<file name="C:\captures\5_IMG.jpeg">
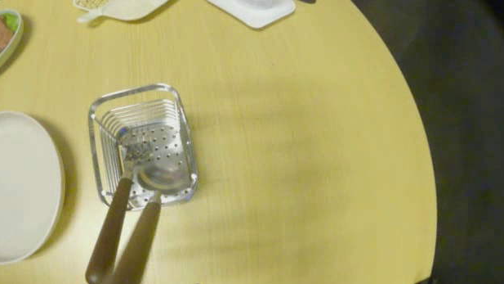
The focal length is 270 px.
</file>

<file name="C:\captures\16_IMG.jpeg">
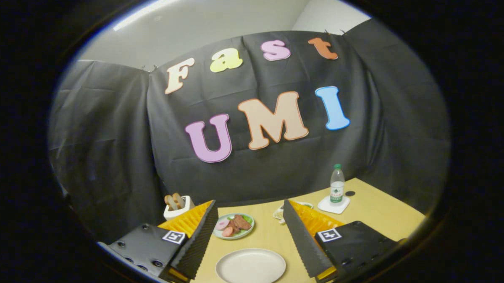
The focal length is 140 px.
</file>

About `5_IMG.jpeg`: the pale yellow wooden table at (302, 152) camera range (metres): 0.326
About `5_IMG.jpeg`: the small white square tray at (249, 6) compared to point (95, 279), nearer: point (95, 279)
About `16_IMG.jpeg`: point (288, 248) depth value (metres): 0.309
